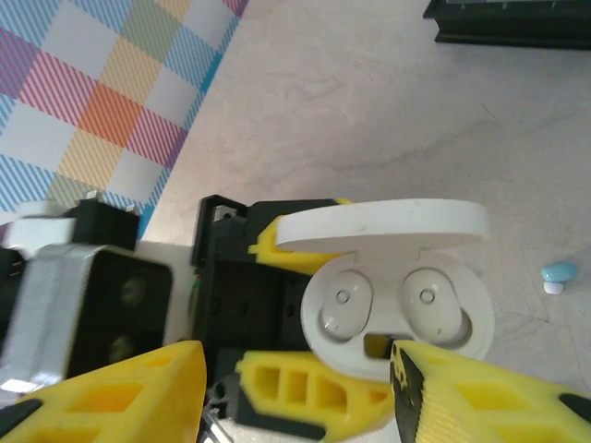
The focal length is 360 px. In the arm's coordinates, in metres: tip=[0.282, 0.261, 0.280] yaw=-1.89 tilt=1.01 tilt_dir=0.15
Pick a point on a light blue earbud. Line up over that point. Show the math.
Light blue earbud: at (557, 273)
Going straight down, the gripper lands at: (348, 362)
Error right in the image ~ 0.062 m
Error up in the image ~ 0.066 m
Image right, in the arm's axes = (cos(yaw), sin(yaw)) = (cos(-1.89), sin(-1.89)) = (-0.314, -0.949)
Image up, in the arm's axes = (-sin(yaw), cos(yaw)) = (0.949, -0.314)
Move = error right * image right + error up * image up = 0.062 * (-0.314, -0.949) + 0.066 * (0.949, -0.314) = (0.043, -0.080) m
Target = tip + move = (0.282, 0.261) + (0.043, -0.080) = (0.325, 0.181) m
Length of the move = sqrt(0.043**2 + (-0.080)**2) = 0.091 m
Lined up before the move (within 0.02 m)? 0.091 >= 0.02, so no
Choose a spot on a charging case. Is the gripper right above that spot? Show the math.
Charging case: at (397, 305)
Going straight down, the gripper lands at: (348, 362)
Error right in the image ~ 0.018 m
Error up in the image ~ 0.016 m
Image right, in the arm's axes = (cos(yaw), sin(yaw)) = (cos(-1.89), sin(-1.89)) = (-0.314, -0.949)
Image up, in the arm's axes = (-sin(yaw), cos(yaw)) = (0.949, -0.314)
Move = error right * image right + error up * image up = 0.018 * (-0.314, -0.949) + 0.016 * (0.949, -0.314) = (0.010, -0.022) m
Target = tip + move = (0.282, 0.261) + (0.010, -0.022) = (0.292, 0.239) m
Length of the move = sqrt(0.010**2 + (-0.022)**2) = 0.024 m
Lined up (within 0.02 m)? 0.024 >= 0.02, so no
